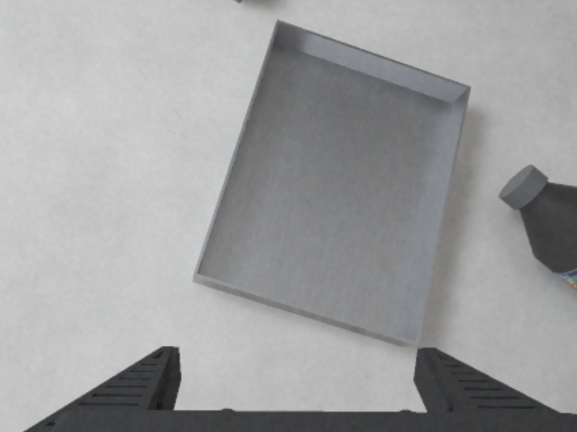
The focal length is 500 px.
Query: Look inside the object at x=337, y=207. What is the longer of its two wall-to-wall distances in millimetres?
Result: 192 mm
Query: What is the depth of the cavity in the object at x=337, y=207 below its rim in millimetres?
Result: 22 mm
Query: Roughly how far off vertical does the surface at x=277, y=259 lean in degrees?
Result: 90 degrees
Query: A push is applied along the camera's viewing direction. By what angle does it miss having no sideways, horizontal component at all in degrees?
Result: 20 degrees
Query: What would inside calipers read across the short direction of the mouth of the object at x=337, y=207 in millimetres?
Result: 146 mm
